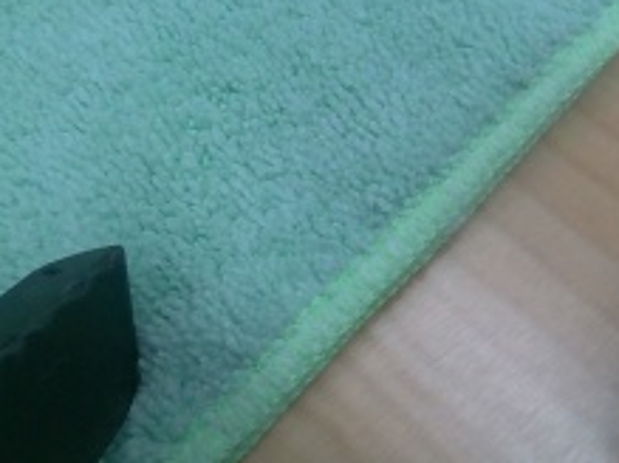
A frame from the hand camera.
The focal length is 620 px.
The towel at (x=190, y=97) lies at roughly 109 millimetres from the camera.
Comparing the spot at (x=179, y=348) and the spot at (x=606, y=119), the more distant object is the spot at (x=606, y=119).
The z-distance from the camera to the spot at (x=360, y=453) is 93 millimetres.
The depth at the spot at (x=323, y=252) is 95 millimetres.
The real-world distance between the spot at (x=267, y=278) and the towel at (x=190, y=97) is approximately 37 millimetres.
The picture puts the spot at (x=74, y=88) at a depth of 112 millimetres.
Looking through the camera, the spot at (x=267, y=278) is about 94 millimetres away.
